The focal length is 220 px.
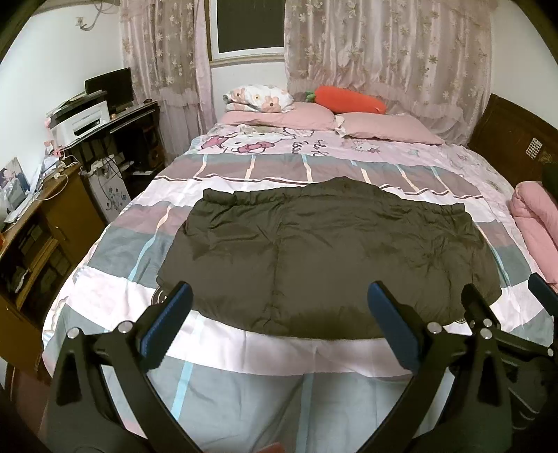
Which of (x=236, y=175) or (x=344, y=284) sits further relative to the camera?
(x=236, y=175)

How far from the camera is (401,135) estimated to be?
1.050m

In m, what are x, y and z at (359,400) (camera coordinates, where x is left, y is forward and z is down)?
(-0.123, 0.235, 0.279)

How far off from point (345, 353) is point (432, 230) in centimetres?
29.4

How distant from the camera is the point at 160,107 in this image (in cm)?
144.6

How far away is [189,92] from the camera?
4.347 ft

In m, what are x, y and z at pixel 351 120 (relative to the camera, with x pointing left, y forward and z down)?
(-0.406, 1.092, -0.614)

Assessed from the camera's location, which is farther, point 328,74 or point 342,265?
point 328,74

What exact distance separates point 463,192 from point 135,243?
122.2 centimetres

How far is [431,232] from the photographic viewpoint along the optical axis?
0.354 meters

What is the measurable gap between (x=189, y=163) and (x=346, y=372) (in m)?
0.895

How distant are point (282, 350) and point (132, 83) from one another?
244.5 cm

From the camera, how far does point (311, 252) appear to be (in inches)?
12.57

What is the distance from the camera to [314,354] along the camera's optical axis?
0.298 metres

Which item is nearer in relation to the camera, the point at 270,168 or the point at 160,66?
the point at 270,168

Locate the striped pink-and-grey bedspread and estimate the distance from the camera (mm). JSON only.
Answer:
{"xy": [243, 170], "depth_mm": 752}

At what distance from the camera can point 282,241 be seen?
1.135 ft

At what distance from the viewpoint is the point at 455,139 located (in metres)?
1.235
